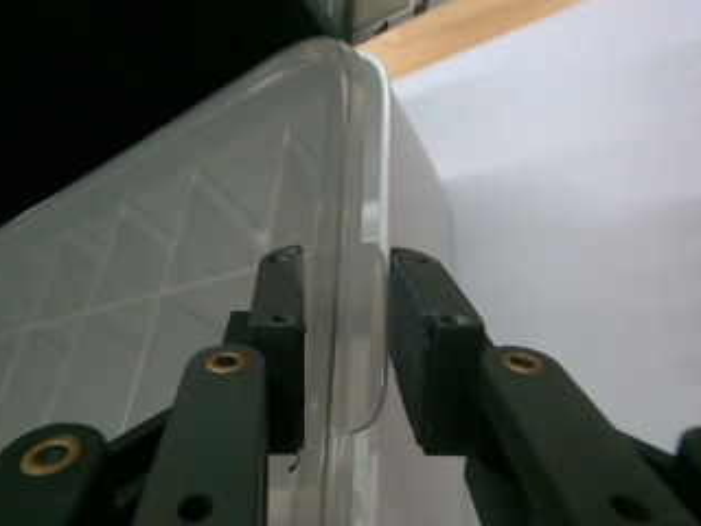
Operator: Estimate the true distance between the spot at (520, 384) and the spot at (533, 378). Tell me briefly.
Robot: About 0.3 centimeters apart.
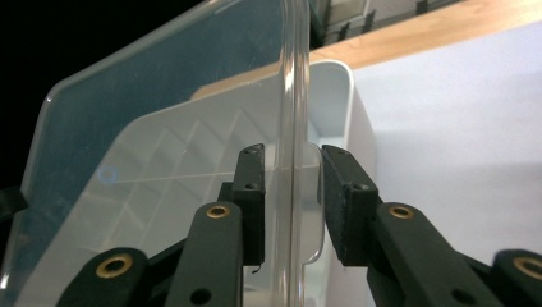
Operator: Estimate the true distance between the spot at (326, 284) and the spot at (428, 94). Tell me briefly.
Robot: About 19.1 centimeters apart.
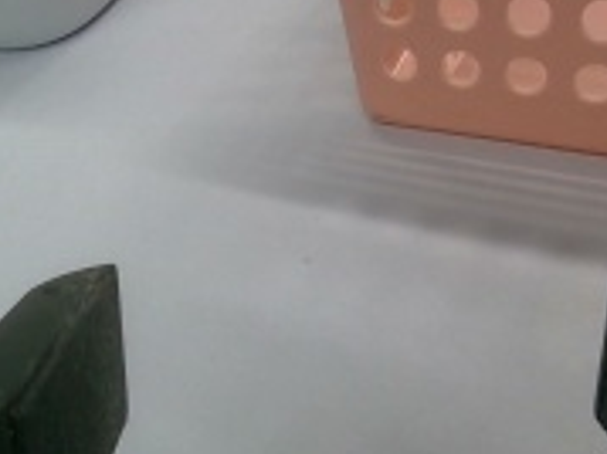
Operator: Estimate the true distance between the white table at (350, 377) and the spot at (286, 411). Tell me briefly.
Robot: About 1.5 centimeters apart.
